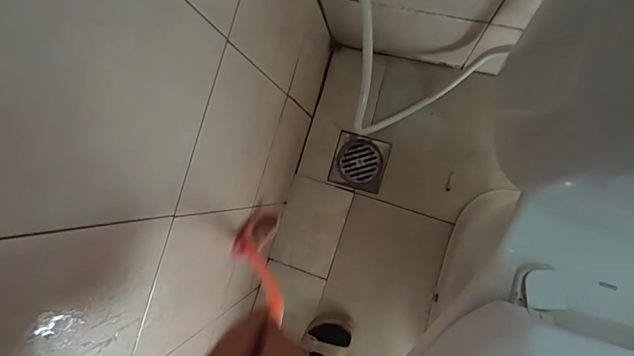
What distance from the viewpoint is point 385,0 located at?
0.598 metres

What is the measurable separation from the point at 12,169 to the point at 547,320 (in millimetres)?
467

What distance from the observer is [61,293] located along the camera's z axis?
0.985ft

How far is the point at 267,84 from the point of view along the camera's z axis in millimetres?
564

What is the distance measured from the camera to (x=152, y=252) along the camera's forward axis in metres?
0.416

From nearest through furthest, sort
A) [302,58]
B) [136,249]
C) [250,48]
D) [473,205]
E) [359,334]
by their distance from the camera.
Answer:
[136,249], [250,48], [302,58], [473,205], [359,334]

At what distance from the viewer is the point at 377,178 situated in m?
0.862

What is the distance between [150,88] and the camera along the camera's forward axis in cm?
33.3

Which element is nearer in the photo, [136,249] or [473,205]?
[136,249]

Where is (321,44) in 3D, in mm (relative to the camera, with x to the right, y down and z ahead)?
(9, -263, 778)

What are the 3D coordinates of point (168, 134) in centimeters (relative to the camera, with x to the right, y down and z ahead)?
(-14.1, -4.2, 37.8)

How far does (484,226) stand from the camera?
0.717 meters

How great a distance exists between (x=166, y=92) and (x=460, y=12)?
1.503 ft

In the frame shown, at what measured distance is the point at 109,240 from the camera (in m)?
0.338

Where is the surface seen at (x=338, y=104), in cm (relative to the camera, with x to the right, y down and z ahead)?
(4.8, -16.1, 87.1)

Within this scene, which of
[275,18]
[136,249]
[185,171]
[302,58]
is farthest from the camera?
[302,58]

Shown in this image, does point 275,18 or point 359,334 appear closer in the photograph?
point 275,18

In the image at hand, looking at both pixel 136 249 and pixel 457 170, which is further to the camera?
pixel 457 170

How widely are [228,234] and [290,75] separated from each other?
276 mm

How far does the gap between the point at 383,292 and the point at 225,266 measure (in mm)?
375

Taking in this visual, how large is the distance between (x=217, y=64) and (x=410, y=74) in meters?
0.539

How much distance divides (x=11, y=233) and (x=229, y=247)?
0.397 meters

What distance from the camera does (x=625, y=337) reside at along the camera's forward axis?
0.419m
